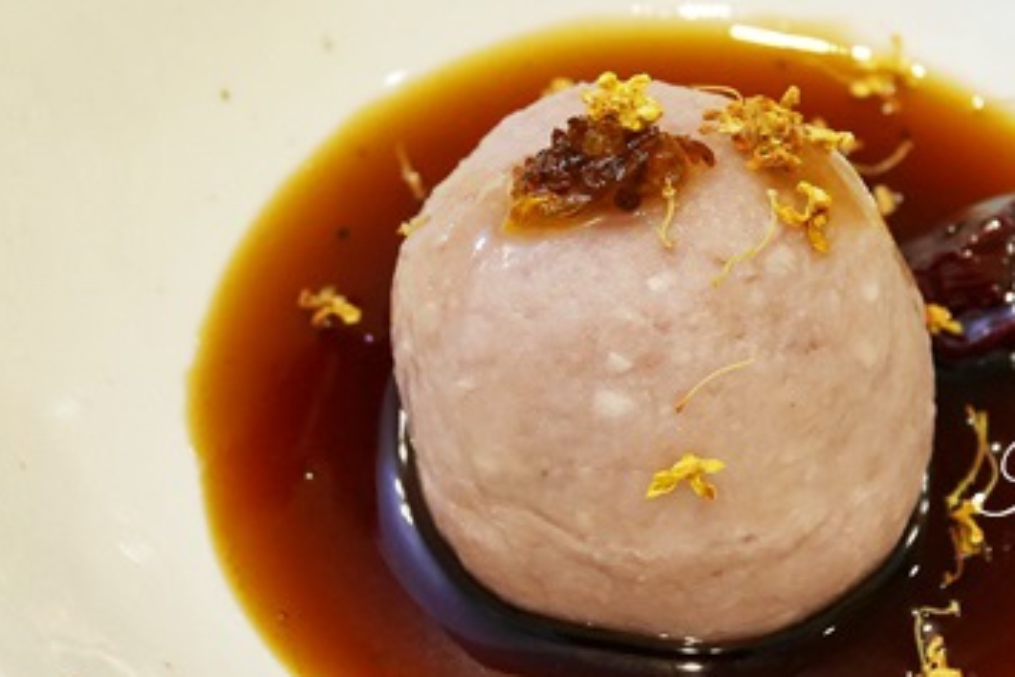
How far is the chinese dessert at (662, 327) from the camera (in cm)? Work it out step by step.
Edges: (662, 82), (662, 644)
Real span ≈ 4.5 cm
Apparent span = 644 - 82 = 562 px
Focal length ≈ 2390 px
Depth = focal length * real span / apparent span = 2390 * 4.5 / 562 = 19.1 cm
